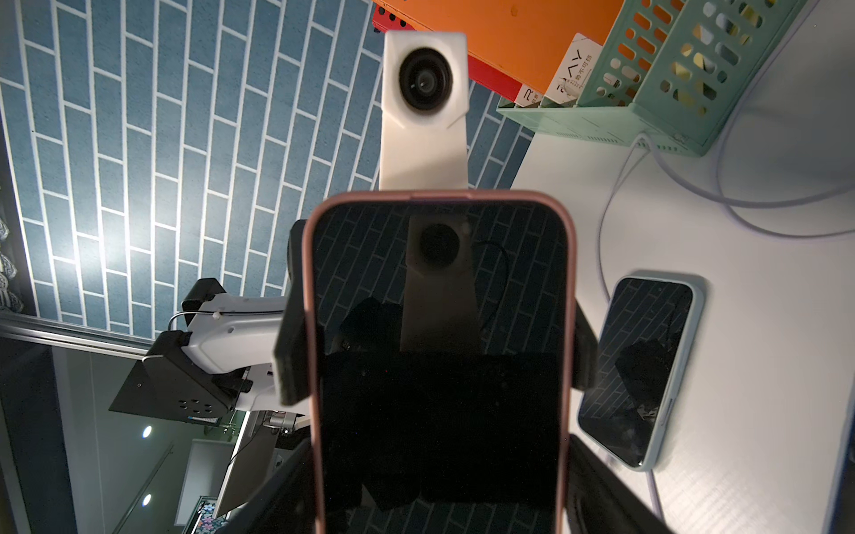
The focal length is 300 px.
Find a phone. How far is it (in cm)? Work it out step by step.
Pixel: (654, 308)
Edges: (612, 454), (665, 275)
Apparent size = √((665 - 612)² + (454 - 275)²) = 187 px
True size ≈ 15.0 cm
Distance = focal length × true size / apparent size = 300 × 15.0 / 187 = 24.1 cm
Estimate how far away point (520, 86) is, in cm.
40.1
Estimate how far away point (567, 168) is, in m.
0.432
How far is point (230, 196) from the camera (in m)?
0.551
